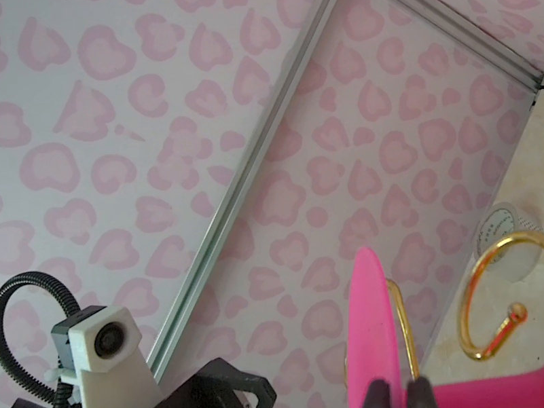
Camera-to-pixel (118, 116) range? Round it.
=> The camera sees pixel (118, 116) at a depth of 0.73m.
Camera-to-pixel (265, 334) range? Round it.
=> The camera sees pixel (265, 334) at a depth of 0.82m.
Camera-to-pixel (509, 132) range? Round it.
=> The camera sees pixel (509, 132) at a depth of 0.77m.
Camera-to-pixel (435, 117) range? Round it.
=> The camera sees pixel (435, 117) at a depth of 0.76m.
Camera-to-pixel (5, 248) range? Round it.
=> The camera sees pixel (5, 248) at a depth of 0.76m.
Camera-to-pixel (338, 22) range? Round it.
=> The camera sees pixel (338, 22) at a depth of 0.72m.
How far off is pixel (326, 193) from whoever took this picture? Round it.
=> The scene depth at pixel (326, 193) is 0.78m.
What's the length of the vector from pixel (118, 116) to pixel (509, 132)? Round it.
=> Pixel (509, 132) lies at a distance from pixel (118, 116) of about 0.65m.
